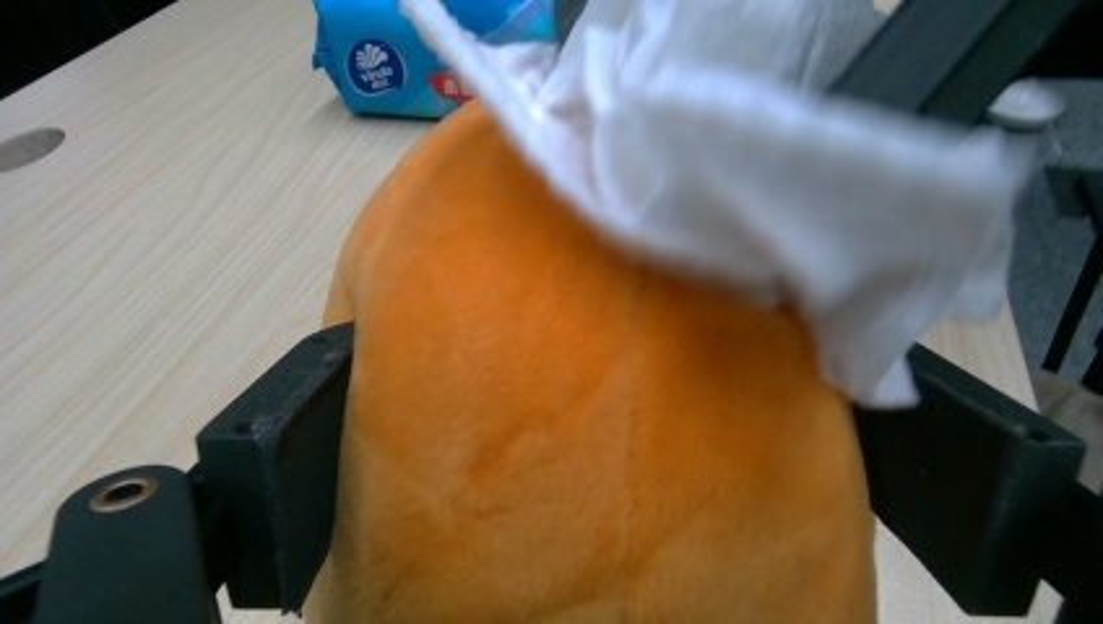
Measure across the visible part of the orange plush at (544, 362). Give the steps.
Physical size ≈ 6.1 cm
Endpoints: (355, 362), (815, 362)
Size in the image = 815 − 355 = 460 px
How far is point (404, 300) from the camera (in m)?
0.076
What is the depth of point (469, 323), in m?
0.072
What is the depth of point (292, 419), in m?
0.066
